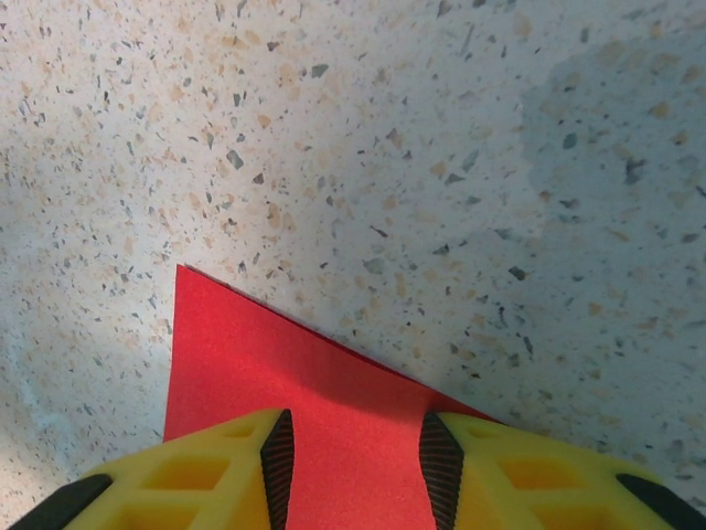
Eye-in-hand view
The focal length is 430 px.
Is the spot at pixel [624, 440] nearer to the camera than the spot at pixel [74, 71], or the other way round?
The spot at pixel [624, 440].
How far apart are the spot at pixel [435, 366] and the spot at pixel [624, 440] in real space, point to point?
3.5 centimetres.
i need the depth for the spot at pixel [361, 117]
8.1 centimetres.
From the camera, how far is the spot at pixel [481, 98]?
7.1 centimetres.
